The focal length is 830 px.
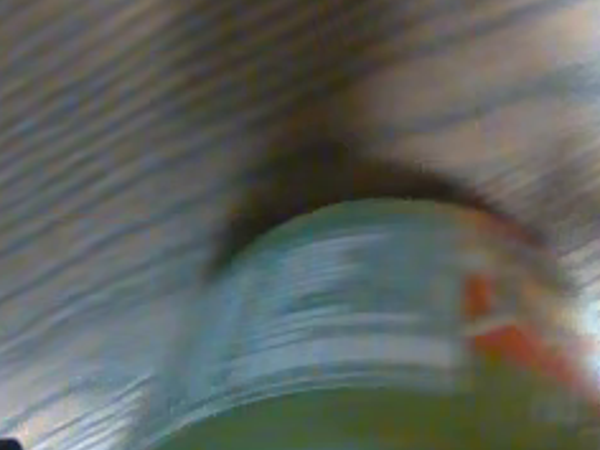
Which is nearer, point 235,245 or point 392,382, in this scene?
point 392,382

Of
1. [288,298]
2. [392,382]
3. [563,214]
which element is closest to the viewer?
[392,382]

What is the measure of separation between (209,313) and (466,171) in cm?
4.1

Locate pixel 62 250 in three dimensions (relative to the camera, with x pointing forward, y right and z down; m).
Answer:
(0.134, -0.035, 0.004)

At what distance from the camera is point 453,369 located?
0.077 metres

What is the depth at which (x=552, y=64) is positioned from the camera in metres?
0.110

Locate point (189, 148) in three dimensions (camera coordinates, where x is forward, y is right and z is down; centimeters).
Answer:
(12.4, -1.5, -1.1)

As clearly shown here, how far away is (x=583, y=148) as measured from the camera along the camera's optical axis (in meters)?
0.114

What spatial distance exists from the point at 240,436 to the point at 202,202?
5.8cm

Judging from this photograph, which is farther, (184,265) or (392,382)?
(184,265)

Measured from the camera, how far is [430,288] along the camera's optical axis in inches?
3.58

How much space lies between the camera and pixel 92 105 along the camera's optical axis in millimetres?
123

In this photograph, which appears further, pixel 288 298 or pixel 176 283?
pixel 176 283

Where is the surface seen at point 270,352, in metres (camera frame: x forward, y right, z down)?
(0.085, -0.002, 0.013)

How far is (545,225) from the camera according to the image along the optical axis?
12.0 centimetres

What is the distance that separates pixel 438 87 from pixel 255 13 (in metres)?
0.027

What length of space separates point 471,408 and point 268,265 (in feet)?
0.150

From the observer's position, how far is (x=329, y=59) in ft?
0.377

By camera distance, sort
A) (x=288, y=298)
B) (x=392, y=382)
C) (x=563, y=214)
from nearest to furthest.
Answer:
(x=392, y=382) → (x=288, y=298) → (x=563, y=214)

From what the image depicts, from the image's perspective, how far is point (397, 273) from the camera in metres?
0.095

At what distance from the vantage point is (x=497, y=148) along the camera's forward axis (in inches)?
4.57

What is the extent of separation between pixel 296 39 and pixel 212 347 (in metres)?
0.044
